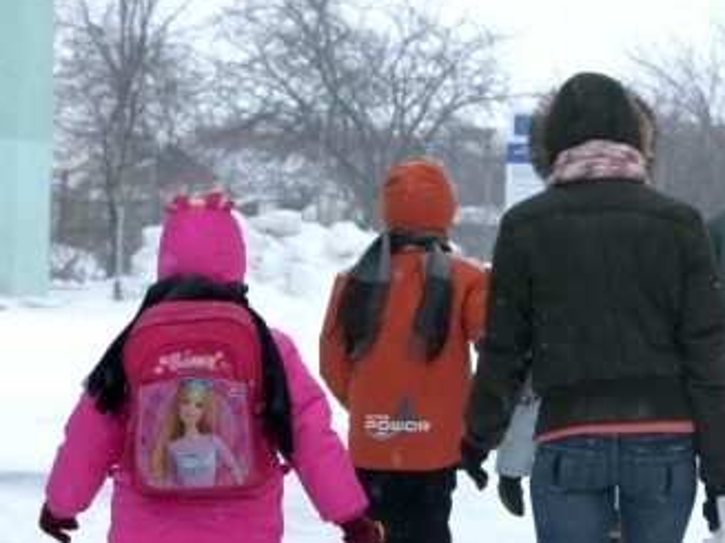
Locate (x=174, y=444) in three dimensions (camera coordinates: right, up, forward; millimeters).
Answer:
(-440, -406, 5706)

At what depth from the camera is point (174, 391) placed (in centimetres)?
572

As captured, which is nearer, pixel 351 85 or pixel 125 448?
pixel 125 448

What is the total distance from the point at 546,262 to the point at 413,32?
49664 mm

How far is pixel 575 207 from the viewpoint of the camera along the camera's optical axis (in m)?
5.92

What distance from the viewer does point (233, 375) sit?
19.0ft

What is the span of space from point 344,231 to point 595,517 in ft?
101

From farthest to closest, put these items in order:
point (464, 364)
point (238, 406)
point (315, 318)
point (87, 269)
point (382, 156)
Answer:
point (382, 156) → point (87, 269) → point (315, 318) → point (464, 364) → point (238, 406)

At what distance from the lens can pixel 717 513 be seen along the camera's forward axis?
6109 millimetres

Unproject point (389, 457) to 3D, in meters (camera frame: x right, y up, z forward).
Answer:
(0.09, -0.61, 7.88)

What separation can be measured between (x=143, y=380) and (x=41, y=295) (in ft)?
92.1

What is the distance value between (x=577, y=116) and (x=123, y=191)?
150 feet

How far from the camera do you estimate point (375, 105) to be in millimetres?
55494

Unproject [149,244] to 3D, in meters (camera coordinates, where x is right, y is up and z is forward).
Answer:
(-3.15, 0.39, 36.26)

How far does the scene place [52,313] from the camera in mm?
30276

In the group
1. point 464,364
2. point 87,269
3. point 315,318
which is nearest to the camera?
point 464,364

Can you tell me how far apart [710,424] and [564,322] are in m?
0.43

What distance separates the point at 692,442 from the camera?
5853 mm

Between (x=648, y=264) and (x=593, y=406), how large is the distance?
37 centimetres

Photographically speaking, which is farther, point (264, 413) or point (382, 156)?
point (382, 156)

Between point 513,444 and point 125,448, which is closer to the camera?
point 125,448

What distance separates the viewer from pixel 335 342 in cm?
806

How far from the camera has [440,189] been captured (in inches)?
317
